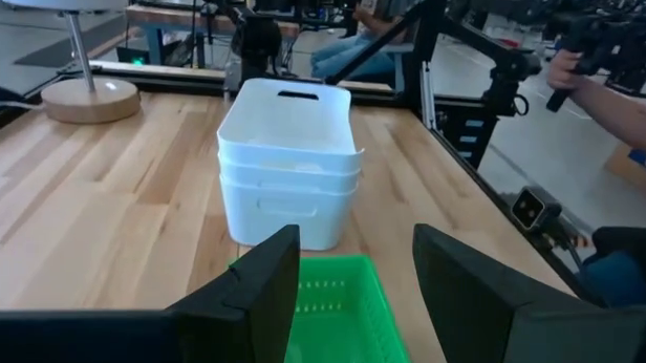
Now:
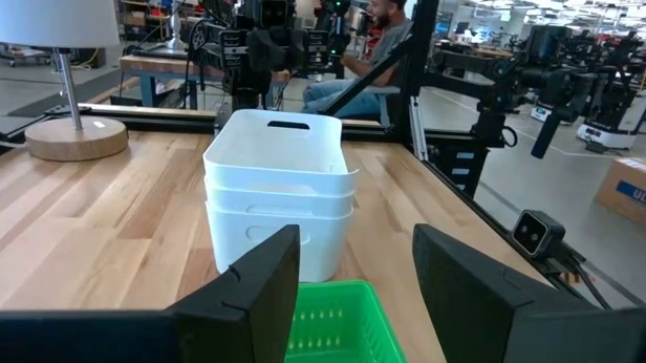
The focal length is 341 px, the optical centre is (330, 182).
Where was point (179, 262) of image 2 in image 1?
[195, 228]
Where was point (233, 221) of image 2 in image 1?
[245, 194]
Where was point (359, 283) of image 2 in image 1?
[360, 258]
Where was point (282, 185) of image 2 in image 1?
[292, 163]
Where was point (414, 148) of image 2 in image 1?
[423, 116]
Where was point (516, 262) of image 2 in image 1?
[511, 236]
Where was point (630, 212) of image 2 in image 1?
[639, 180]
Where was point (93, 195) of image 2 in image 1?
[112, 159]
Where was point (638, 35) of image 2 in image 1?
out of view
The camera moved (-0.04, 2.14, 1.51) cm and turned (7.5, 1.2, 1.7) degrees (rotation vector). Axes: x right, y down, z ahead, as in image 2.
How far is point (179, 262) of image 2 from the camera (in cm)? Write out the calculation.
Same point in image 1: (195, 228)
Lens distortion: small
Corrected for the turn = (195, 228) rotated by (-7.5, -1.2, -1.7) degrees = (185, 279)
Parallax in y = 279 - 262 = 17 px
Pixels from centre = 279 - 182 = 97 px
Depth = (focal length * move down - pixels from centre * move ahead) / parallax = (341 * 2.14 - 97 * 1.51) / 17 = (729.74 - 146.47) / 17 = 583.27 / 17 = 34.3 cm
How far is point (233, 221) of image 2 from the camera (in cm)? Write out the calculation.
Same point in image 1: (245, 194)
Lens distortion: small
Corrected for the turn = (245, 194) rotated by (-7.5, -1.2, -1.7) degrees = (237, 242)
Parallax in y = 242 - 221 = 21 px
Pixels from centre = 242 - 182 = 60 px
Depth = (focal length * move down - pixels from centre * move ahead) / parallax = (341 * 2.14 - 60 * 1.51) / 21 = (729.74 - 90.6) / 21 = 639.14 / 21 = 30.4 cm
